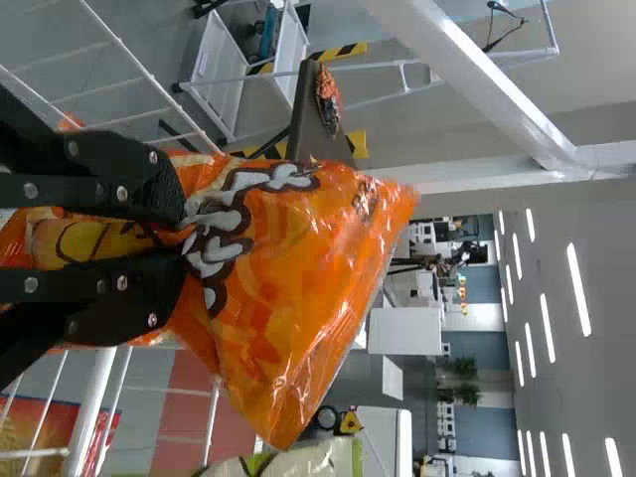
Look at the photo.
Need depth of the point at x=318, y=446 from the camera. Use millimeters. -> 210 millimeters.
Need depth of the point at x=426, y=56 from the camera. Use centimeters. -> 16.5 centimeters.
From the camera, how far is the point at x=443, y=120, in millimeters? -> 1745 millimeters.
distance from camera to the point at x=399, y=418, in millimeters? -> 2917 millimeters.
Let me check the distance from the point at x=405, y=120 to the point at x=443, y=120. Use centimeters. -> 16.8 centimeters.
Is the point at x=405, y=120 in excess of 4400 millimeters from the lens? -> No.
